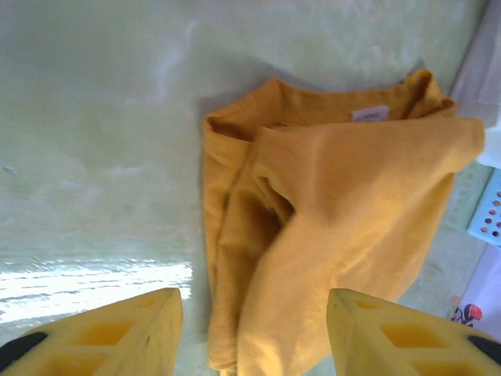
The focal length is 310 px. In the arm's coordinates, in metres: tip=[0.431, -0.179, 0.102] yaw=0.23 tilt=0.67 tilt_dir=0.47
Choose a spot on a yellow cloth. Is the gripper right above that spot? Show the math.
Yellow cloth: pixel (322, 201)
Where the gripper would land: (154, 197)
Offset right in the image ≈ 0.073 m
Offset up in the image ≈ -0.004 m
Image right, in the arm's axes = (cos(yaw), sin(yaw)) = (cos(0.23), sin(0.23)) = (0.974, 0.228)
Image up, in the arm's axes = (-sin(yaw), cos(yaw)) = (-0.228, 0.974)
Move = offset right · image right + offset up · image up = 0.073 · (0.974, 0.228) + (-0.004) · (-0.228, 0.974) = (0.072, 0.013) m
Target = tip + move = (0.431, -0.179) + (0.072, 0.013) = (0.503, -0.166) m
Length of the move = √(0.072² + 0.013²) = 0.073 m
Lined up (within 0.02 m)? 0.073 ≥ 0.02, so no
